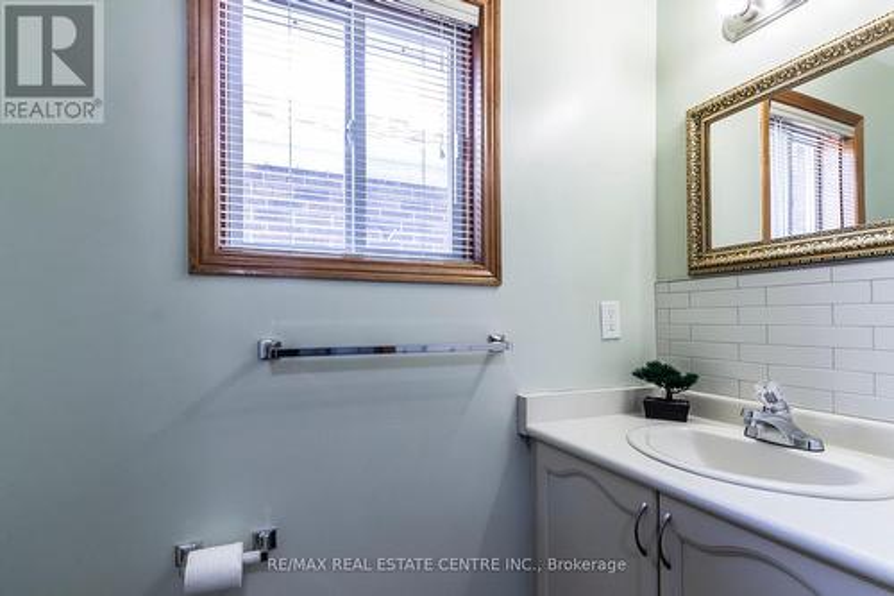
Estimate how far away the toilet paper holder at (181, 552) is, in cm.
97.4
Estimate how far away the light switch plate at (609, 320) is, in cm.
139.7
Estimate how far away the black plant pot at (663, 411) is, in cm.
125.8
